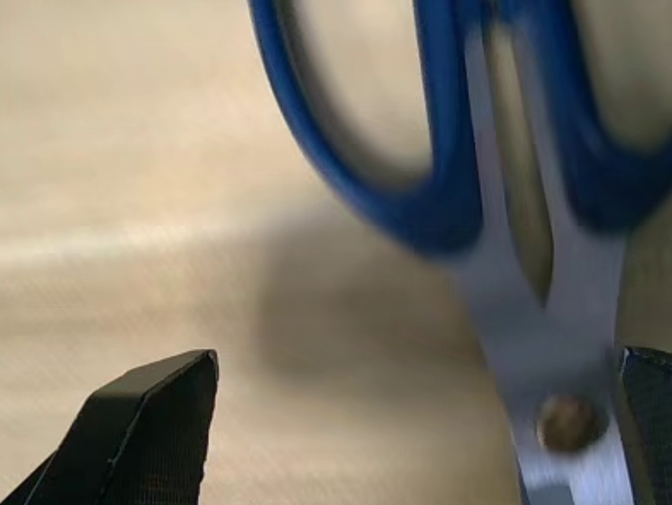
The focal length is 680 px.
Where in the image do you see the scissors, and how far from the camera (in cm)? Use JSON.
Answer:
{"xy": [530, 238], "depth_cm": 11.2}

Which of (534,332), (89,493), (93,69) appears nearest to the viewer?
(89,493)

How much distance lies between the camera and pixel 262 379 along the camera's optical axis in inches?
4.71

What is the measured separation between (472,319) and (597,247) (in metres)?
0.023

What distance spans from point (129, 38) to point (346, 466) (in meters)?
0.090

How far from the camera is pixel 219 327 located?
12.3 cm

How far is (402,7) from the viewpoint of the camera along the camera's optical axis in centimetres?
12.6

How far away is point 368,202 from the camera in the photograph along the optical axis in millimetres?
116

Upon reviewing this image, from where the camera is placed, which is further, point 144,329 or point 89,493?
point 144,329

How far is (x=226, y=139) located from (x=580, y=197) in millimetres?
64

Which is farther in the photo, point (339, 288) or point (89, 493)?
point (339, 288)

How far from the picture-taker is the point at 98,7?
0.135 m

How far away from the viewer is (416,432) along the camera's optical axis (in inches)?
4.44

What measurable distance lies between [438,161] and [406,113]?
1.3cm

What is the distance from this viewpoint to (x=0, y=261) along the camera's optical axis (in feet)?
0.430

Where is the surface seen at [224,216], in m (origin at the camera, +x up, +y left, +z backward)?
(0.006, 0.020, -0.126)

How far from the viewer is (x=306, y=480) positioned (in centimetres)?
11.5

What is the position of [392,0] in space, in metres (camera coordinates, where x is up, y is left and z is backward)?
(0.046, -0.010, -0.127)
